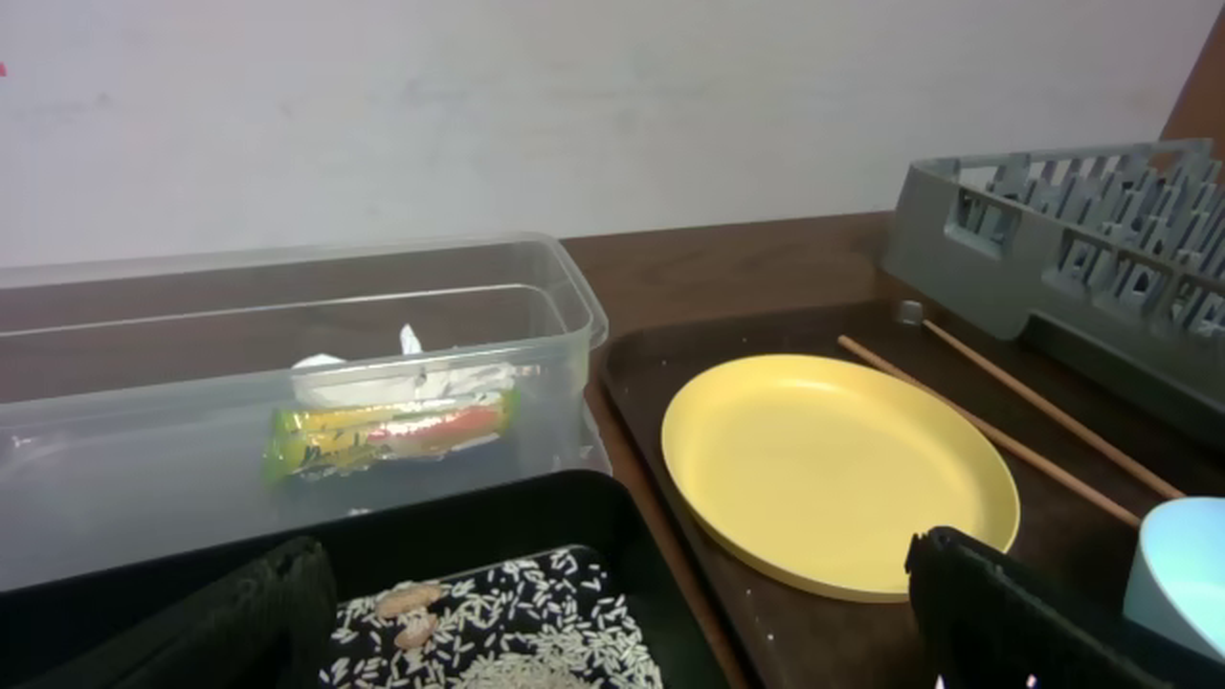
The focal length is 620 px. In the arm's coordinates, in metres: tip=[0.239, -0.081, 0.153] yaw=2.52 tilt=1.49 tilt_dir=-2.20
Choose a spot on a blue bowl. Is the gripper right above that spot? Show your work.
Blue bowl: pixel (1183, 523)
Where the gripper would land: below the image
Error right in the image ≈ 0.263 m
Error up in the image ≈ 0.131 m
Image right, in the arm's axes = (cos(yaw), sin(yaw)) = (cos(2.52), sin(2.52)) = (-0.813, 0.582)
Image up, in the arm's axes = (-sin(yaw), cos(yaw)) = (-0.582, -0.813)
Move = error right × image right + error up × image up = 0.263 × (-0.813, 0.582) + 0.131 × (-0.582, -0.813) = (-0.290, 0.047) m
Goal = tip + move = (0.239, -0.081) + (-0.290, 0.047) = (-0.051, -0.034) m
Distance to move = √((-0.290)² + 0.047²) = 0.294 m
Lined up (within 0.02 m)? 0.294 ≥ 0.02, so no
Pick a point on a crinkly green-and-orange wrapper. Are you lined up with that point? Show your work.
Crinkly green-and-orange wrapper: pixel (330, 441)
Where the gripper would land: below the image
Error right in the image ≈ -0.112 m
Error up in the image ≈ 0.135 m
Image right, in the arm's axes = (cos(yaw), sin(yaw)) = (cos(2.52), sin(2.52)) = (-0.813, 0.582)
Image up, in the arm's axes = (-sin(yaw), cos(yaw)) = (-0.582, -0.813)
Move = error right × image right + error up × image up = -0.112 × (-0.813, 0.582) + 0.135 × (-0.582, -0.813) = (0.012, -0.175) m
Goal = tip + move = (0.239, -0.081) + (0.012, -0.175) = (0.251, -0.256) m
Distance to move = √(0.012² + (-0.175)²) = 0.175 m
Lined up (within 0.02 m)? 0.175 ≥ 0.02, so no
